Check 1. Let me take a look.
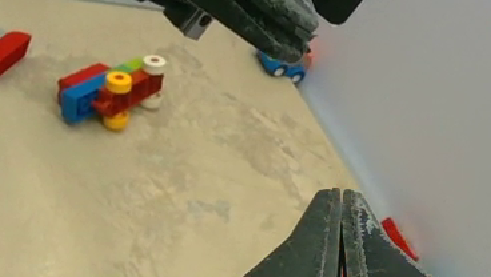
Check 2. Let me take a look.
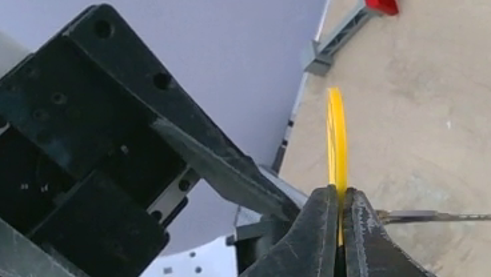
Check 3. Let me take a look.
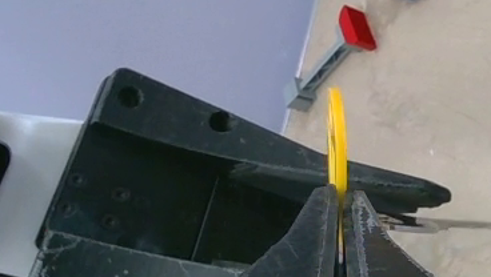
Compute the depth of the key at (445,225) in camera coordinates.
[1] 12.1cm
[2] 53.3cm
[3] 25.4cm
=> [2] 53.3cm
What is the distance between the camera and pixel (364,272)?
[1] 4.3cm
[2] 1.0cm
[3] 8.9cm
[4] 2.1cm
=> [3] 8.9cm
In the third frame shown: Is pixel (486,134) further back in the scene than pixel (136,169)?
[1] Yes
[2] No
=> [1] Yes
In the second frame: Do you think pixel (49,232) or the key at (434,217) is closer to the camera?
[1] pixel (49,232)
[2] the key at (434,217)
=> [1] pixel (49,232)
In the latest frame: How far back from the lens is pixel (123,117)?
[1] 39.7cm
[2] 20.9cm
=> [2] 20.9cm
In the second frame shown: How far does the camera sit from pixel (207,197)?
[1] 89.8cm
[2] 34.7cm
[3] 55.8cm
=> [1] 89.8cm
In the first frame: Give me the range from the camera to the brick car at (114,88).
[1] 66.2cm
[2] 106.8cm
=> [1] 66.2cm
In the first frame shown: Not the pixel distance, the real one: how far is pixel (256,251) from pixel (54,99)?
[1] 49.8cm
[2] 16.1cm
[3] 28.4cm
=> [3] 28.4cm
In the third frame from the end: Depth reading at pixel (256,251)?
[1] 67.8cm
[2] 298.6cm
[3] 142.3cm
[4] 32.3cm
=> [1] 67.8cm
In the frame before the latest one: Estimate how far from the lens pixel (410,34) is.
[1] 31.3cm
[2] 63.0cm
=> [2] 63.0cm
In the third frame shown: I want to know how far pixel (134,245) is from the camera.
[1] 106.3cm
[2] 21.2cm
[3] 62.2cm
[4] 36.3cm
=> [2] 21.2cm
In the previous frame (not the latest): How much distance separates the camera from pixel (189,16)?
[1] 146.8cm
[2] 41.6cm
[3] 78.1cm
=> [3] 78.1cm
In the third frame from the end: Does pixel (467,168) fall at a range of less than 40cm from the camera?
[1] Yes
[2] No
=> [2] No
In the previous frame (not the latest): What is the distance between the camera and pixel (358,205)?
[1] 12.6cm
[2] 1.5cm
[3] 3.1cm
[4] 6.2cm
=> [1] 12.6cm
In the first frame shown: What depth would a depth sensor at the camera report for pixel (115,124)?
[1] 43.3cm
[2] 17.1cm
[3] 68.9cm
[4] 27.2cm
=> [3] 68.9cm
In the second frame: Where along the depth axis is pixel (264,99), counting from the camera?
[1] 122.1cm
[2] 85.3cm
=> [2] 85.3cm
